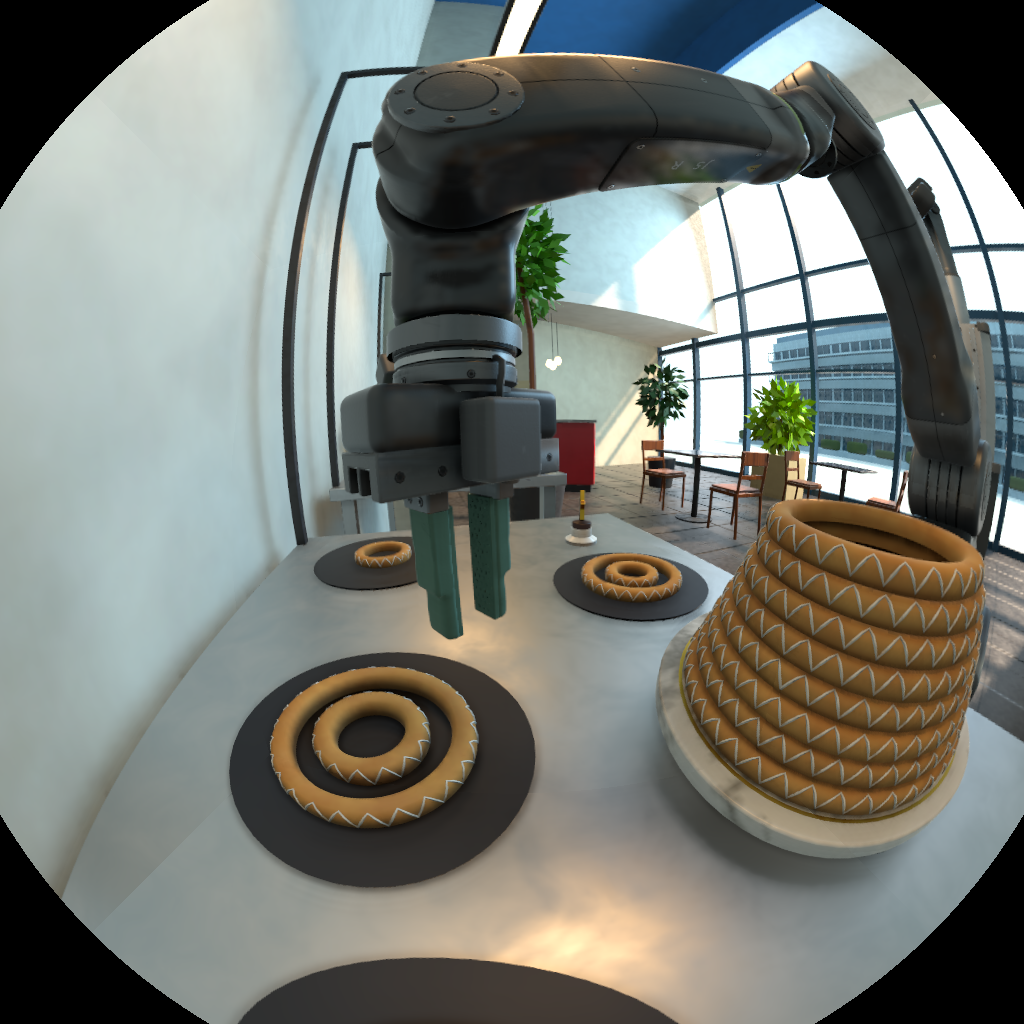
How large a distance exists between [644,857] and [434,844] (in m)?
0.108

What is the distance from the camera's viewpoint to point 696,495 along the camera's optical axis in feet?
11.817

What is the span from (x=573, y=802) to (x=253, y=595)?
0.464m

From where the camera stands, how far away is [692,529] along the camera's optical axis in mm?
3293

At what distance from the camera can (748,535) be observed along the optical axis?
3.016 metres

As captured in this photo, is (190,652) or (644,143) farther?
(190,652)

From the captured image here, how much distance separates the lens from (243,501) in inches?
19.35

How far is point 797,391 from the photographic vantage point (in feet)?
13.928

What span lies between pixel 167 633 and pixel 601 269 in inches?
306.99

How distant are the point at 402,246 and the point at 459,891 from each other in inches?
11.95

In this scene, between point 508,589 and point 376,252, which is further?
point 376,252

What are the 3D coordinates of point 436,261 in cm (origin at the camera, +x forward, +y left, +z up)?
(13.1, 3.4, 11.2)

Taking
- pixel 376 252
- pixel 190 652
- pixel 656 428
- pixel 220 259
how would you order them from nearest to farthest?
pixel 190 652 < pixel 220 259 < pixel 376 252 < pixel 656 428

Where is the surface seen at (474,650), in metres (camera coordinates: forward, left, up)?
(0.316, 0.035, -0.129)

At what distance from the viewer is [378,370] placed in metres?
0.229

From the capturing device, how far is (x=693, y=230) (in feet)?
19.893

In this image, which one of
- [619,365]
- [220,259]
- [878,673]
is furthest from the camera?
[619,365]

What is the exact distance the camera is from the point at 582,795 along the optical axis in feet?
0.527

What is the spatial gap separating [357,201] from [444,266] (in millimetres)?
1789

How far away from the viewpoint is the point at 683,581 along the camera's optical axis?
431mm

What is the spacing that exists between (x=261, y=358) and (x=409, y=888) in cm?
78.6

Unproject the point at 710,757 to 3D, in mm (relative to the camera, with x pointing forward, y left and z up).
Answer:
(132, -101, -125)

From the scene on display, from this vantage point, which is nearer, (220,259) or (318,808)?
(318,808)
